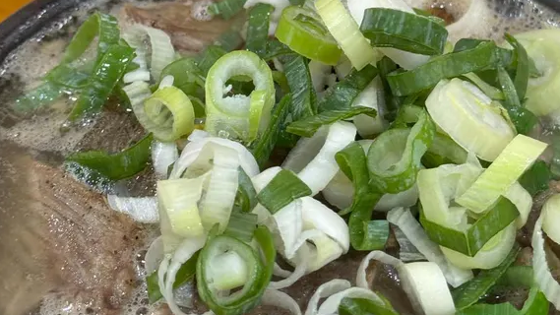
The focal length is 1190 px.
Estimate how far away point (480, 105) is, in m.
0.27
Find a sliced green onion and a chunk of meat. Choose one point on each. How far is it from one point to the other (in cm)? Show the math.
Sliced green onion: at (449, 68), depth ≈ 27.0 cm
Chunk of meat: at (47, 244), depth ≈ 26.8 cm
Offset across the image ≈ 9.9 cm
Depth offset = 27.0 − 26.8 = 0.2 cm
Distance = √(offset across the image² + depth offset²) = √(9.9² + 0.2²) = 9.9 cm
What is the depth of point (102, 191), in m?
0.28
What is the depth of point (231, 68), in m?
0.28
